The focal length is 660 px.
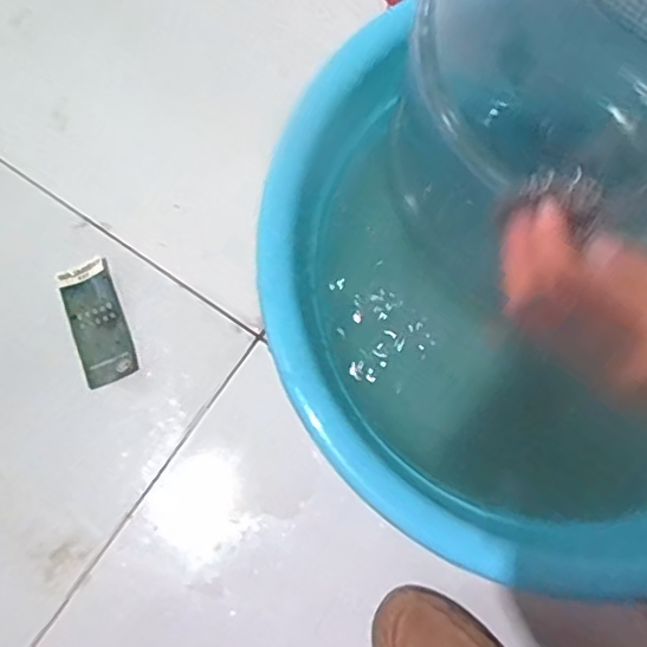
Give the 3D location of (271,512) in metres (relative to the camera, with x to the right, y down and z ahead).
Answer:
(-0.046, 0.167, 0.585)

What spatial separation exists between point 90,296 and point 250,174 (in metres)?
0.19

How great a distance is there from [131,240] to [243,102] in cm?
18.1

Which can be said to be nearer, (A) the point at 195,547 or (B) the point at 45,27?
(A) the point at 195,547

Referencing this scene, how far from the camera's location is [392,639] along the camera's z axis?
534 mm

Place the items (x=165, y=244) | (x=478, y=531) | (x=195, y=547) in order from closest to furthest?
(x=478, y=531) → (x=195, y=547) → (x=165, y=244)

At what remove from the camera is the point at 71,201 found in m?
0.64

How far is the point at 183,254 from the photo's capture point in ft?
2.08

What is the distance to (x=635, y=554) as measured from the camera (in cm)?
43.6

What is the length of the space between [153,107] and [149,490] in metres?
0.38

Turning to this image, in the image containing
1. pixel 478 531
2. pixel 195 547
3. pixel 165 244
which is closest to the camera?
pixel 478 531

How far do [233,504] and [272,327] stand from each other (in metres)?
0.21

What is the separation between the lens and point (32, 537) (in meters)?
0.57

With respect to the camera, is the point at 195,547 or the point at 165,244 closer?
the point at 195,547

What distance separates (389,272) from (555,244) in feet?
0.78

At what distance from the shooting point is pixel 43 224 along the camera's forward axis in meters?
0.64

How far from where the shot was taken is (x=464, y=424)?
56.4 cm

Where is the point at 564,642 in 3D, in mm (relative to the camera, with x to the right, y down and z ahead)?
(207, 274, 569)

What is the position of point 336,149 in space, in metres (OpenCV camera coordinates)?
(0.010, -0.128, 0.491)

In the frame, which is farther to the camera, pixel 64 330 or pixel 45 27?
pixel 45 27

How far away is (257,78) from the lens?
26.75 inches

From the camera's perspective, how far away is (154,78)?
2.217 feet

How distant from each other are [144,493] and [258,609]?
142mm
